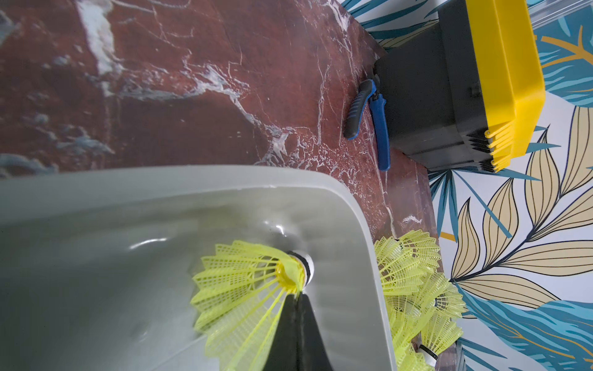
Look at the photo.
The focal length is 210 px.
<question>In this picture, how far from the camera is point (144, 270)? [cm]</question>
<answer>10.0 centimeters</answer>
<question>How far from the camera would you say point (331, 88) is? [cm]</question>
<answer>25.7 centimeters</answer>
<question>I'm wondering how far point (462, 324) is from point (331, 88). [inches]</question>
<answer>28.3 inches</answer>
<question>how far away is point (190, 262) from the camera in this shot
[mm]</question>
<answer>115 millimeters</answer>
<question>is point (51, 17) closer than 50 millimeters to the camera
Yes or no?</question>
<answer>no</answer>
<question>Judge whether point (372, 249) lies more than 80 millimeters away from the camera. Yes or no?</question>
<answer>yes</answer>
